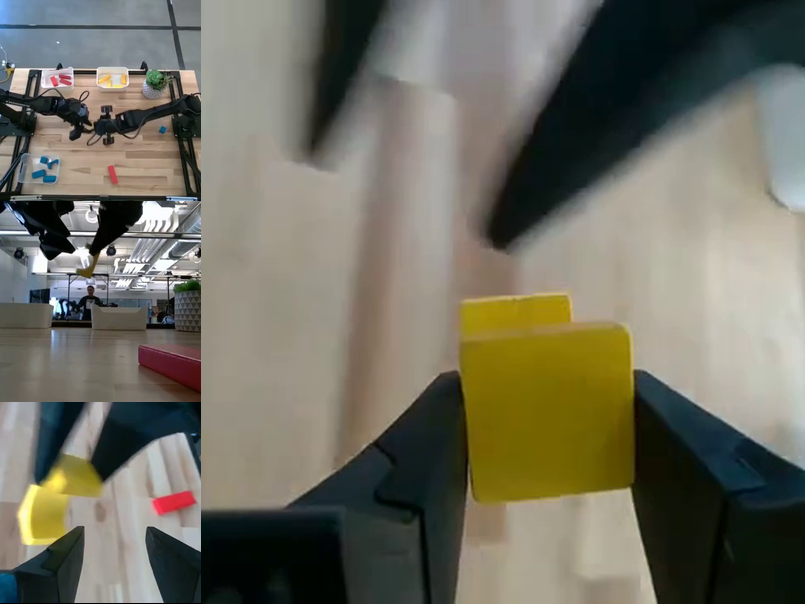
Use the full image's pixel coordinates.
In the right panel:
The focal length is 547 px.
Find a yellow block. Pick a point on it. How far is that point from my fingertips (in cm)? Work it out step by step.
Where the fingertips would meet: pixel (543, 395), depth ≈ 10.9 cm
Yellow block: pixel (548, 411), depth ≈ 9.2 cm
Forward = object depth - fingertip depth = 9.2 - 10.9 = -1.7 cm
Right of the fingertips ≈ -0.1 cm
Down from the fingertips ≈ 0.0 cm
Straight-line distance = √(forward² + right² + down²) = √((-1.7)² + (-0.1)² + 0.0²) = 1.7 cm
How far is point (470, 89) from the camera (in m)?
0.308
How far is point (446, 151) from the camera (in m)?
0.295
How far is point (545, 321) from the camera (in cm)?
10.1
